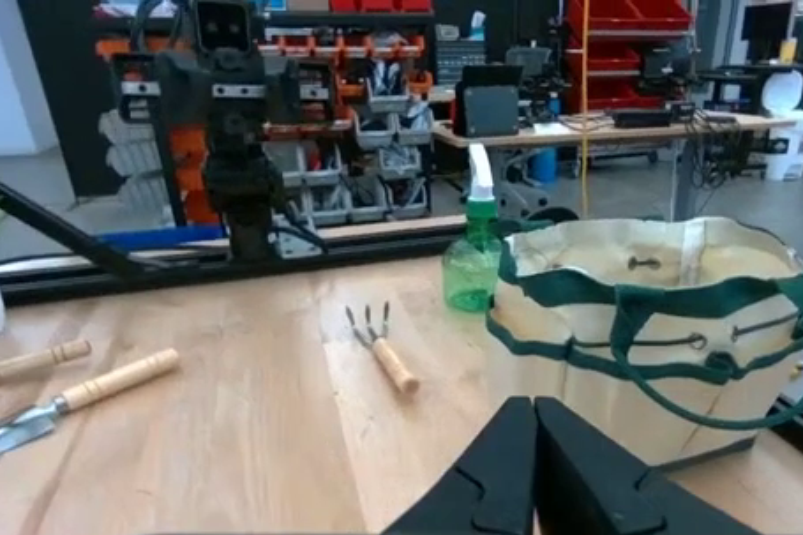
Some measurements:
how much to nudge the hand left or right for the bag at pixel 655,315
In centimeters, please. right by 8.2 centimeters
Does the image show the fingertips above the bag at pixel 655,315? no
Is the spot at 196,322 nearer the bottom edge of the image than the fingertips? no
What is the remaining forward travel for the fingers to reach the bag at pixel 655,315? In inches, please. about 6.8 inches
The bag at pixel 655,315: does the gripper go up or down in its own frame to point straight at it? down
